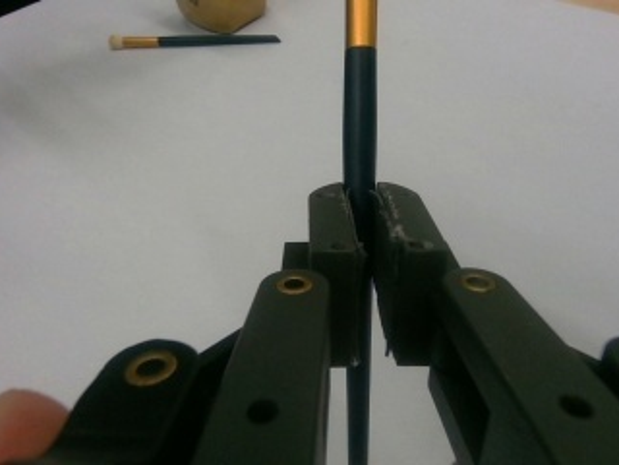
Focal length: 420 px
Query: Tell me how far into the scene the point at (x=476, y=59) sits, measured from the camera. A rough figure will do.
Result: 30cm.
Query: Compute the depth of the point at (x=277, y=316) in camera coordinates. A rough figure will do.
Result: 6cm.
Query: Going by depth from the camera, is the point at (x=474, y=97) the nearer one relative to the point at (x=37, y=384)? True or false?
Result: False.
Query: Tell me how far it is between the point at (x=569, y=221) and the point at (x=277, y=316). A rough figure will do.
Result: 20cm.
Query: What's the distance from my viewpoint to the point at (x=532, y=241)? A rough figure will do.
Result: 20cm.
